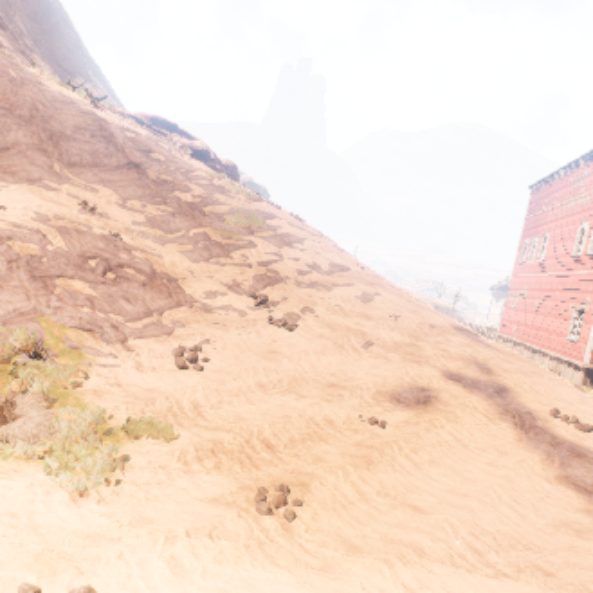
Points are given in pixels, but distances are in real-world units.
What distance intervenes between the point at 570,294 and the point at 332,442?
79.9 feet

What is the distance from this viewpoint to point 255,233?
16.1 m

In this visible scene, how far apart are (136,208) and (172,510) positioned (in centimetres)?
1097

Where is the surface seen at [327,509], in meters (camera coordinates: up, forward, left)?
(-2.25, 6.00, -0.31)

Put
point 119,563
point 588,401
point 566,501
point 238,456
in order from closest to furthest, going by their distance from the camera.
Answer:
point 119,563, point 238,456, point 566,501, point 588,401

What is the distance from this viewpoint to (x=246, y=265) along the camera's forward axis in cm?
1425

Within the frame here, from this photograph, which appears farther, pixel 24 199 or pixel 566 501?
pixel 24 199

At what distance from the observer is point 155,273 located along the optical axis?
471 inches

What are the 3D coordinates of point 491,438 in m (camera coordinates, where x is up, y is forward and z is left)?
(-2.27, 9.15, -3.04)

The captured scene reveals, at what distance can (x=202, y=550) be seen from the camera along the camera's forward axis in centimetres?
471

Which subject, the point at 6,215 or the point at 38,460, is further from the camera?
the point at 6,215

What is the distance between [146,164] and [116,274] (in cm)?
729

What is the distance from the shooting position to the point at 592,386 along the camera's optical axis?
82.3ft

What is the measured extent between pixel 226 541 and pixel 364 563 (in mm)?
1253

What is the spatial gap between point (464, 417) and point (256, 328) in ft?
14.0

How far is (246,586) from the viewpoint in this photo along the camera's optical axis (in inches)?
171

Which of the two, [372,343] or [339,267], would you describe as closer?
[372,343]

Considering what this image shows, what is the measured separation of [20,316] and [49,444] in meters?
3.42

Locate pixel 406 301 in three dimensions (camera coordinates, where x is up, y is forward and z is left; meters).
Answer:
(-0.19, 15.76, -2.93)

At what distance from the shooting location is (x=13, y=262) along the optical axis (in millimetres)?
9756

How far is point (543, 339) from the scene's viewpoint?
31020mm

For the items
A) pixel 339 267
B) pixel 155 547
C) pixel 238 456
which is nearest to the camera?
pixel 155 547

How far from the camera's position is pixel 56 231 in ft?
36.3
